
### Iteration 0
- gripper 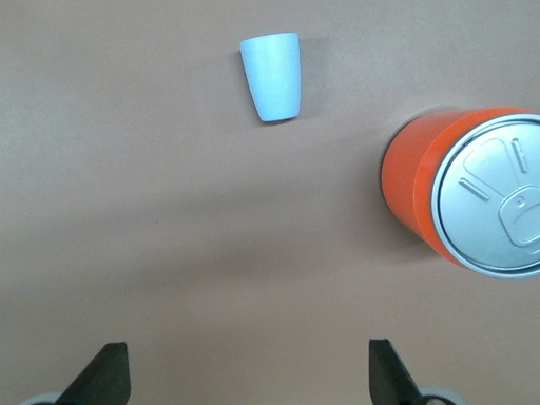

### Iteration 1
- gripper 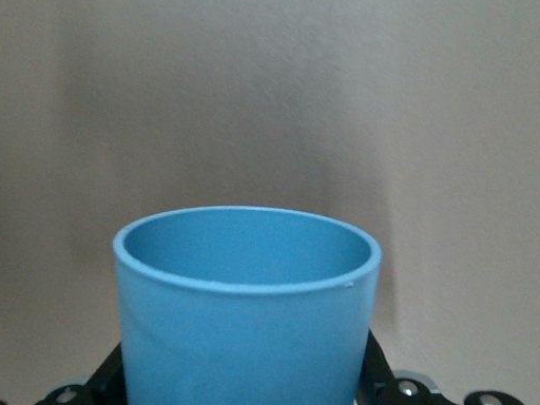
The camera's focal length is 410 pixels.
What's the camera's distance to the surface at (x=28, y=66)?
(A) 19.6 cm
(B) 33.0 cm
(A)
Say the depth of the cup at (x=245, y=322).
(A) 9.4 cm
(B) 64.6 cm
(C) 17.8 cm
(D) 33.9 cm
(A)
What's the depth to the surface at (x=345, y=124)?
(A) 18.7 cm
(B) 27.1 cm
(A)
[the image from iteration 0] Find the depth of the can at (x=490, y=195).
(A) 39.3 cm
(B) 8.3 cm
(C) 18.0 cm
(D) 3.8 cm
(A)
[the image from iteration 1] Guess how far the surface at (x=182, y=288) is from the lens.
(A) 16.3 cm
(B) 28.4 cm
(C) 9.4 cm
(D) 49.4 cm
(C)
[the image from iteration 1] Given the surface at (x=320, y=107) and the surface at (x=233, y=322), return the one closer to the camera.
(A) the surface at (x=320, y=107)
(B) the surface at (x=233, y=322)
(B)
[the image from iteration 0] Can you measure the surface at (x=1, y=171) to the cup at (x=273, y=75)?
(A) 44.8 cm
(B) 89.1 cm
(A)
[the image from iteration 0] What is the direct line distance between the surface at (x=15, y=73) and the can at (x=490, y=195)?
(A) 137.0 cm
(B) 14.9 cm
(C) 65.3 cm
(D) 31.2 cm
(C)
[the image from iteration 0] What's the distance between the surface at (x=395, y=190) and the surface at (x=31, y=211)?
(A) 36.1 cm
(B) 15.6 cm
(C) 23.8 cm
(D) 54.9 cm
(D)
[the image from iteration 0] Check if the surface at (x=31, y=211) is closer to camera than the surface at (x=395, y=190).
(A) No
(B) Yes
(A)
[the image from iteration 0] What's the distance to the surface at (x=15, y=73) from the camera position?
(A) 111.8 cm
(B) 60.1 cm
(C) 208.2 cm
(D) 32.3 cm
(B)
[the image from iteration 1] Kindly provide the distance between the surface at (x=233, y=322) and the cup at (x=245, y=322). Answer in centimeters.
0.3 cm.
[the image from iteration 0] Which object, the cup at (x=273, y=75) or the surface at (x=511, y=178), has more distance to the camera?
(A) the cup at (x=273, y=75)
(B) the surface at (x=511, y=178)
(A)
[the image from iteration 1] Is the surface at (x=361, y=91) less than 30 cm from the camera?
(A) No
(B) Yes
(B)
